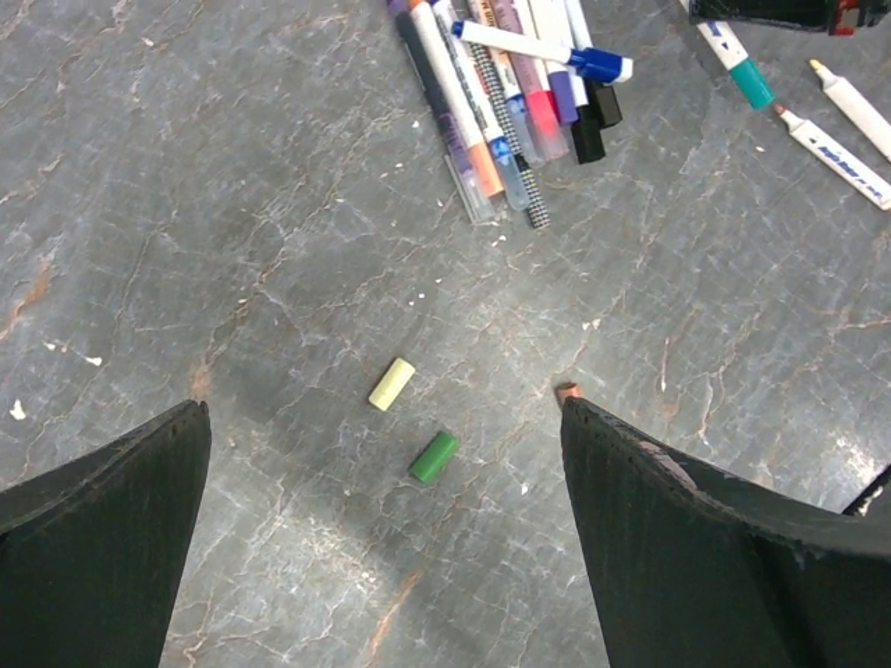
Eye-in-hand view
(1) How far forward along the gripper's pointing direction does the teal cap located at (748, 77) sit relative to the gripper's fingertips (cm)?
Solution: About 27.2 cm, forward only.
(2) Horizontal alignment with the teal cap located at (748, 77) requires moving which way, left or right?
Solution: Right, judging by the image.
(3) Compute the distance along the gripper's forward axis from the finger tips to the white pen located at (842, 93). Measure in cm.
Solution: Around 28.8 cm to go.
(4) How long is a straight line from the fingertips to the green cap located at (428, 465) (cm)?
Solution: About 20.4 cm straight-line.
(5) Work out how far left or right the white pen located at (842, 93) is from the claw. Measure in cm.
Solution: About 30.0 cm right.
